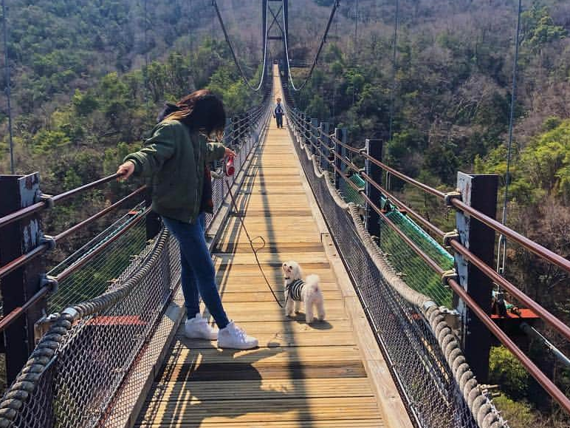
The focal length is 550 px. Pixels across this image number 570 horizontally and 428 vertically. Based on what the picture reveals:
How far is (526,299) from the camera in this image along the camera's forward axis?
3.84 ft

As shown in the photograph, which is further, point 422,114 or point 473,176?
point 422,114

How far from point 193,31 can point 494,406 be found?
50.2 m

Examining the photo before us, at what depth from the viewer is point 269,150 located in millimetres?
12395

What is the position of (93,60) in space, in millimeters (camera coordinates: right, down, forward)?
(-13723, -11047, 39526)

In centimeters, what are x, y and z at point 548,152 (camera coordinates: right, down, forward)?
(1030, -239, 2077)

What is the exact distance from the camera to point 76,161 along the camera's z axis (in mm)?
23478

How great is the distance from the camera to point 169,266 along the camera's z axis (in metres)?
3.09

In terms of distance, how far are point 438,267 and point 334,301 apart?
1.57 m

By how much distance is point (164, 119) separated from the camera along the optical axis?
90.0 inches

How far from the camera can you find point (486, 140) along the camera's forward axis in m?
30.1

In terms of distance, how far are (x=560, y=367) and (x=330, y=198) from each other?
12829 millimetres

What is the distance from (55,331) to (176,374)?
0.97m

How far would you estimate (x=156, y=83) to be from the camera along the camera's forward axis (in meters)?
32.0

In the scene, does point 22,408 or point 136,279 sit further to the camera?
point 136,279

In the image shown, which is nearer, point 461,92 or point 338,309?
point 338,309

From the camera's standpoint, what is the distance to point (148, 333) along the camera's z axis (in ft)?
8.27

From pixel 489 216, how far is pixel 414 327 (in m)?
0.56

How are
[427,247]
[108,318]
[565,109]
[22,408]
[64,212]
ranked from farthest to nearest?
[565,109], [64,212], [427,247], [108,318], [22,408]

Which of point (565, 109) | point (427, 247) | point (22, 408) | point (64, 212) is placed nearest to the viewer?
point (22, 408)

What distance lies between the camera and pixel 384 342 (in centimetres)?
250

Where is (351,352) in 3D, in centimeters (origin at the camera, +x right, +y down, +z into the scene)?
(32, 66, 263)

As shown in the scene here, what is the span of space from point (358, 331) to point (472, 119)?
32.6 m
